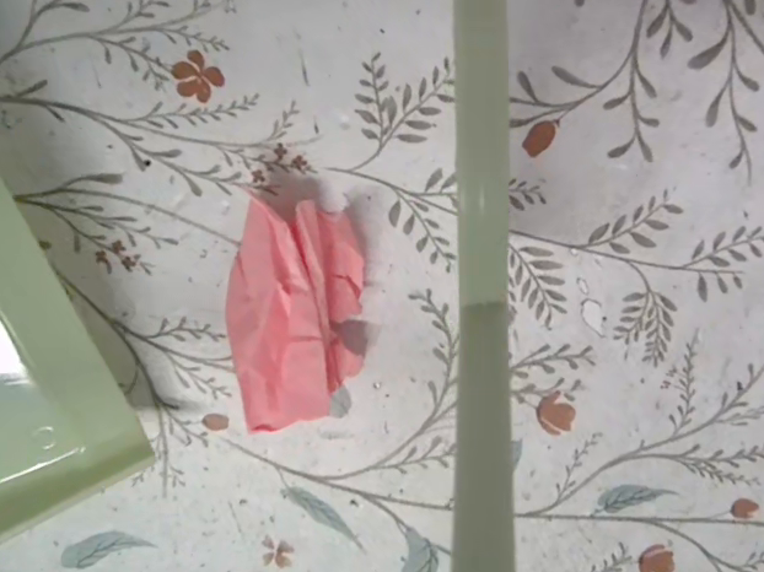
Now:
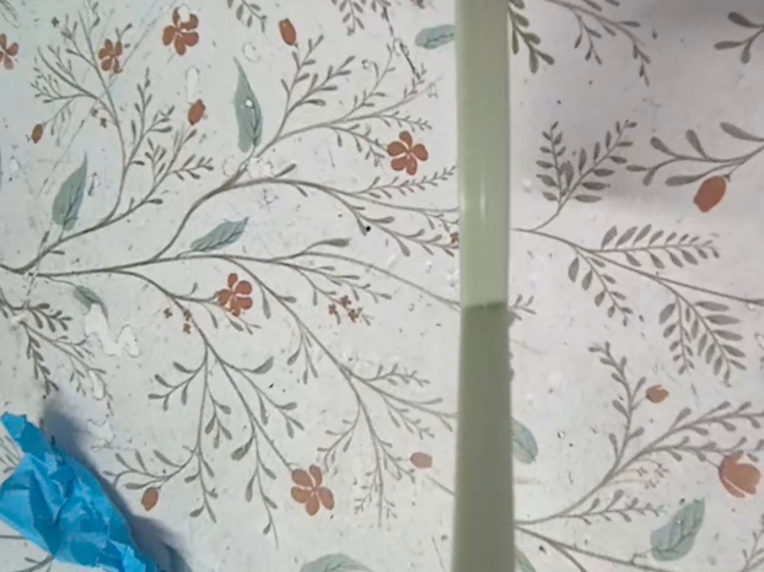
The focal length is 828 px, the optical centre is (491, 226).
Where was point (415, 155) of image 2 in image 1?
[208, 79]
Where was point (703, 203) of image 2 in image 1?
[531, 147]
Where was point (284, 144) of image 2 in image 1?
[30, 55]
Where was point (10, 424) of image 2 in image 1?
out of view
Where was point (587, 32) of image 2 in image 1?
out of view
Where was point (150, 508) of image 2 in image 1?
out of view
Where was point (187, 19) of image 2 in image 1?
out of view
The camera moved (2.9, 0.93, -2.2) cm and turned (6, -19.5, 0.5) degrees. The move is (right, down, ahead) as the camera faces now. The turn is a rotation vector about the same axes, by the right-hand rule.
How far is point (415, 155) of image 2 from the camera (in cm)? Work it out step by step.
Match in image 1: (208, 79)
Lens distortion: small, but non-square pixels can throw off triangulation
Depth ≈ 28.2 cm
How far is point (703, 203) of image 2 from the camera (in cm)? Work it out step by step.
Match in image 1: (531, 147)
Lens distortion: small
Corrected for the turn = (531, 147) rotated by (-6, 19.5, -0.5) degrees = (829, 230)
Parallax in x = 829 − 703 = 126 px
Pixels from centre = 829 − 491 = 338 px
Depth = (focal length × move right − pixels from centre × move ahead) ÷ parallax = (828 × 2.9 − 338 × (-2.2)) ÷ 126 = (2401.2 − (-743.6)) ÷ 126 = 3144.8 ÷ 126 = 25.0 cm
